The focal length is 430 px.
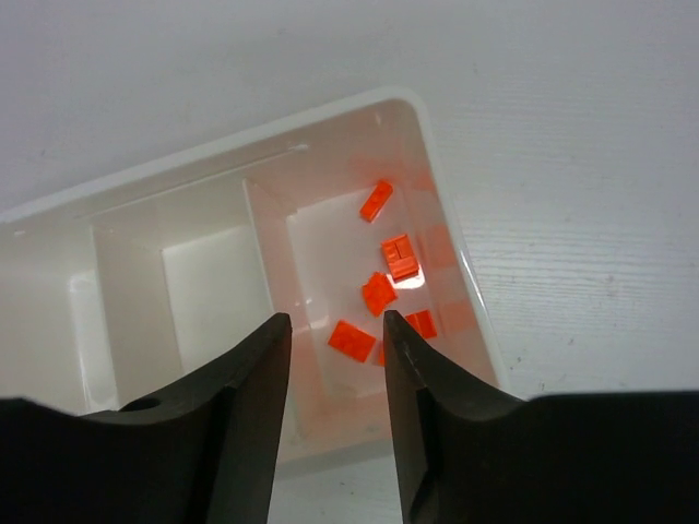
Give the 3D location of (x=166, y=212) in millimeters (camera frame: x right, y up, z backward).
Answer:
(-100, 29, -232)

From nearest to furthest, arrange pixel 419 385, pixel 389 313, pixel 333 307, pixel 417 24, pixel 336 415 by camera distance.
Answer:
pixel 419 385, pixel 389 313, pixel 336 415, pixel 333 307, pixel 417 24

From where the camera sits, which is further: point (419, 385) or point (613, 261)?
point (613, 261)

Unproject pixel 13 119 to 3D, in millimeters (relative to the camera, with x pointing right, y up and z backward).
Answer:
(-256, 110, -323)

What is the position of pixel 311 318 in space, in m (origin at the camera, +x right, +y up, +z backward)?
(-0.024, -0.032, -0.264)

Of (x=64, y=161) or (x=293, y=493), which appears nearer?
(x=293, y=493)

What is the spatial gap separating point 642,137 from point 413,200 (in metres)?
0.144

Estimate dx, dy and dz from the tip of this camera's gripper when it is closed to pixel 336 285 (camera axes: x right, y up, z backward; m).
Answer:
(-0.004, 0.007, -0.116)

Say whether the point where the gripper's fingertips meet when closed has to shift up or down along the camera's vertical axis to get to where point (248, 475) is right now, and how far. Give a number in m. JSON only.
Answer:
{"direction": "down", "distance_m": 0.024}

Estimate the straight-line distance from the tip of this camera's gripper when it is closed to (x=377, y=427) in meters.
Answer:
0.057

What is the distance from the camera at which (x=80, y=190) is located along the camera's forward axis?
197 millimetres

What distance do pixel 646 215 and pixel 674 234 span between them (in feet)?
0.059

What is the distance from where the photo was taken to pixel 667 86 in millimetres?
255

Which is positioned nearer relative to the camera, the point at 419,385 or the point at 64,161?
the point at 419,385

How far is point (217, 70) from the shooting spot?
302 millimetres

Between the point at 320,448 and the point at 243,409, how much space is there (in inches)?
4.08

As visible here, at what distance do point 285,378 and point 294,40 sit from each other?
251mm

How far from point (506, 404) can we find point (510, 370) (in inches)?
7.62

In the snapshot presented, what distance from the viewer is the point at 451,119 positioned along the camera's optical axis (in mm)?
272

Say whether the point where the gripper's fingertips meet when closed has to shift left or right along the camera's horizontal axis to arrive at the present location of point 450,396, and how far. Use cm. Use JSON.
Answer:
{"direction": "right", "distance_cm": 2.3}

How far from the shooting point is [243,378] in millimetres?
88

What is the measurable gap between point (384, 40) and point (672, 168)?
7.59 inches

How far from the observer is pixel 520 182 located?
0.854 ft

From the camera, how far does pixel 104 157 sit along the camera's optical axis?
0.306 m

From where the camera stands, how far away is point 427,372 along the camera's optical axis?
9.0 centimetres

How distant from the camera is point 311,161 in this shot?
0.215 metres

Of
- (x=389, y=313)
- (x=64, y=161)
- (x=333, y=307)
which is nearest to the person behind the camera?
(x=389, y=313)
